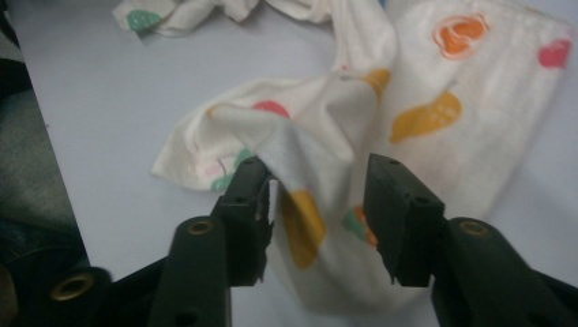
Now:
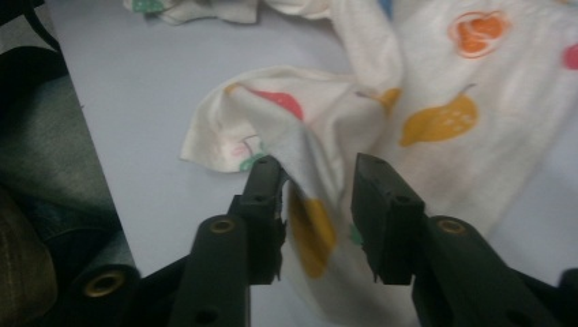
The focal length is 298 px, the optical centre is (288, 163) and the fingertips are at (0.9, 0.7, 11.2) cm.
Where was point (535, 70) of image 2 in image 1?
[514, 68]
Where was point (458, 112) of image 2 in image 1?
[443, 107]
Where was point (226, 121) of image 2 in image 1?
[203, 143]
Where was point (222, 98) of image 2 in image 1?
[202, 120]
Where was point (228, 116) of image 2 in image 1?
[205, 138]
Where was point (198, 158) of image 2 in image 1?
[170, 174]
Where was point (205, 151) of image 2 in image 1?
[178, 169]
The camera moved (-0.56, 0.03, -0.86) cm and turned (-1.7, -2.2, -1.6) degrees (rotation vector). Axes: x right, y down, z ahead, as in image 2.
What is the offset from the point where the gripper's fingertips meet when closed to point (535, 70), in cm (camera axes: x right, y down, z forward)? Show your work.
In image 1: (514, 68)
Lens distortion: small
Corrected for the turn = (514, 68) rotated by (1.7, 2.2, 1.6) degrees = (538, 62)
Shift in y = 62 - 70 = -8 px, too small to triangulate
Estimated depth ≈ 14.4 cm
Right of the camera ≈ 12.1 cm
Down from the camera ≈ -4.5 cm
Offset = (right, down, depth) - fingertips = (12.1, -4.5, 14.4) - (0.9, 0.7, 11.2) = (11.2, -5.2, 3.2) cm
Between the fingers? no
